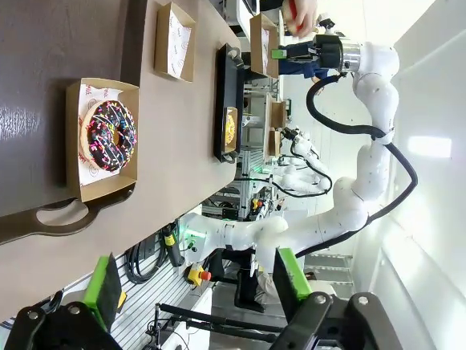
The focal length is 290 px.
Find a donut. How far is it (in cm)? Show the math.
Location: (108, 131)
Edges: (108, 100), (108, 171)
Span in pixels = 171 - 100 = 71 px
Real span: about 8.9 cm
Depth = focal length * real span / span in pixels = 290 * 8.9 / 71 = 36.4 cm
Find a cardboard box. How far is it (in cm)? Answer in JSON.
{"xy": [126, 177], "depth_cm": 42.1}
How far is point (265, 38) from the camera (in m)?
0.626
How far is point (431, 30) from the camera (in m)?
1.961
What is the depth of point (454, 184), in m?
1.743
